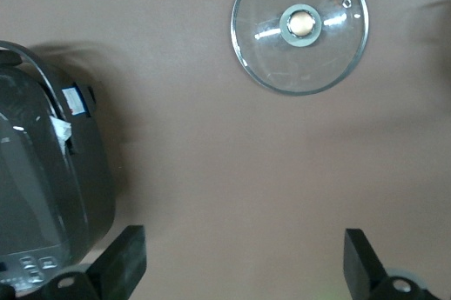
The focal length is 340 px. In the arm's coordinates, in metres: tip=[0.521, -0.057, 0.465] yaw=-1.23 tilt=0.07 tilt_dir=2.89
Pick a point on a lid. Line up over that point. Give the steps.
Lid: at (299, 23)
Going straight down, the gripper lands at: (271, 115)
Error right in the picture: about 0.052 m
Error up in the picture: about 0.158 m
Picture right, in the arm's axes = (cos(yaw), sin(yaw)) = (cos(-1.23), sin(-1.23)) = (0.334, -0.942)
Picture up, in the arm's axes = (-sin(yaw), cos(yaw)) = (0.942, 0.334)
Move = error right * picture right + error up * picture up = 0.052 * (0.334, -0.942) + 0.158 * (0.942, 0.334) = (0.166, 0.004) m
New position = tip + move = (0.521, -0.057) + (0.166, 0.004) = (0.687, -0.053) m
Distance to move = sqrt(0.166^2 + 0.004^2) = 0.166 m
Lined up to begin with (within 0.02 m)? 0.166 >= 0.02, so no
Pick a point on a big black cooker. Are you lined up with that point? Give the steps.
Big black cooker: at (28, 159)
Going straight down, the gripper lands at: (271, 115)
Error right in the picture: about -0.334 m
Error up in the picture: about -0.030 m
Picture right, in the arm's axes = (cos(yaw), sin(yaw)) = (cos(-1.23), sin(-1.23)) = (0.334, -0.942)
Picture up, in the arm's axes = (-sin(yaw), cos(yaw)) = (0.942, 0.334)
Move = error right * picture right + error up * picture up = -0.334 * (0.334, -0.942) + (-0.030) * (0.942, 0.334) = (-0.140, 0.305) m
New position = tip + move = (0.521, -0.057) + (-0.140, 0.305) = (0.381, 0.248) m
Distance to move = sqrt((-0.140)^2 + 0.305^2) = 0.336 m
Lined up (within 0.02 m)? 0.336 >= 0.02, so no
